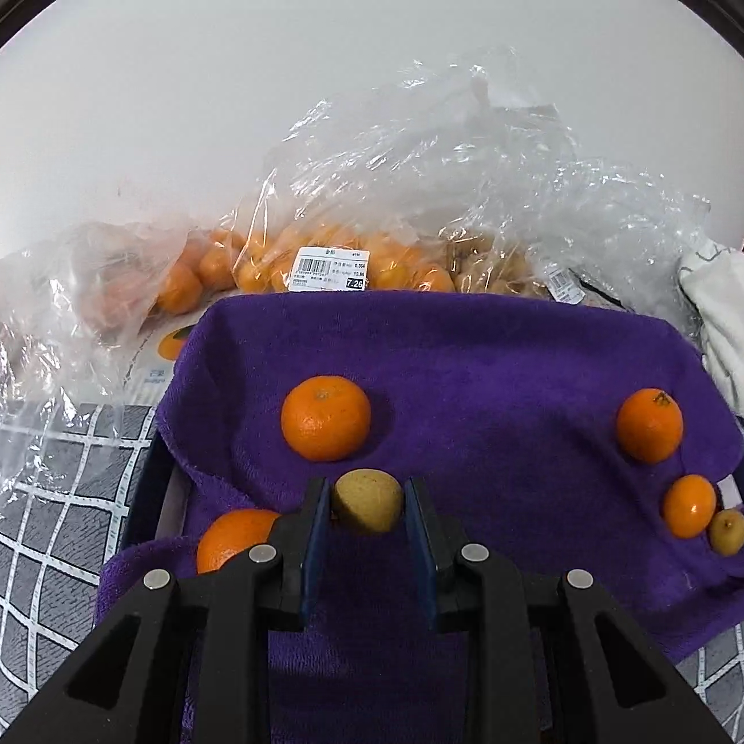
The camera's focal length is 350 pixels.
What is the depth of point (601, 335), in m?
0.195
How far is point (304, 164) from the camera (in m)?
0.233
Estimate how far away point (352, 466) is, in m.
0.157
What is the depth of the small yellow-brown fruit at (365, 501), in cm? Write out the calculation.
Physical span: about 2.2 cm
Edges: (354, 525), (382, 471)
Span in pixels = sqrt((382 - 354)^2 + (525 - 471)^2) = 61 px
Depth = focal length * physical span / span in pixels = 350 * 2.2 / 61 = 12.6 cm
